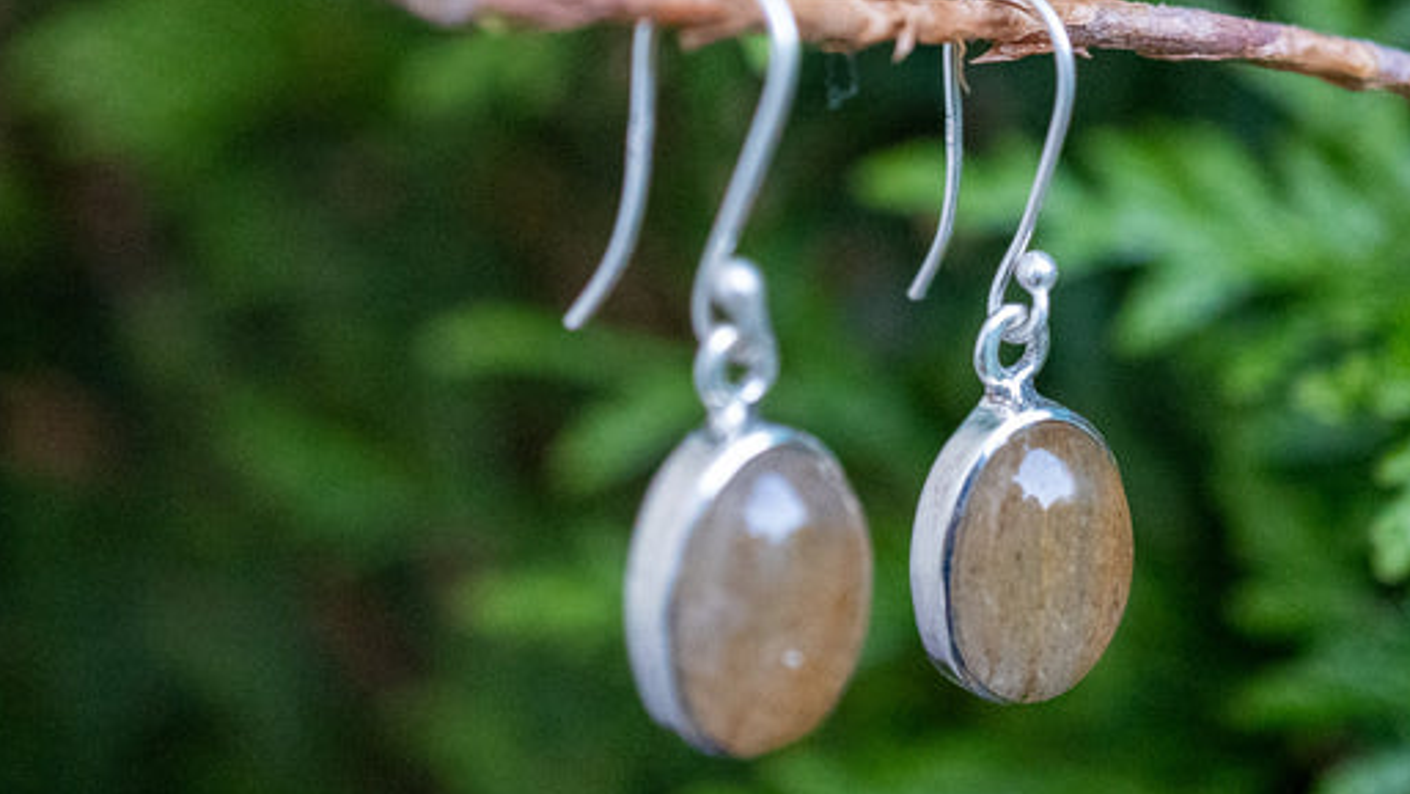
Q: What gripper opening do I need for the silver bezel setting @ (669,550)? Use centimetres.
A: 1.1 cm
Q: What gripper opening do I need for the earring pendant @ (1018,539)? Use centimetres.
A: 1.1 cm
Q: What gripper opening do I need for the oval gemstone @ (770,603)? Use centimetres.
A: 1.0 cm
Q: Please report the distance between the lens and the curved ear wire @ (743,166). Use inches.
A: 3.4 in
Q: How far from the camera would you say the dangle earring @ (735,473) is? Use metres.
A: 0.101 m
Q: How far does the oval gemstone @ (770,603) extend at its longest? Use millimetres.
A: 16 mm
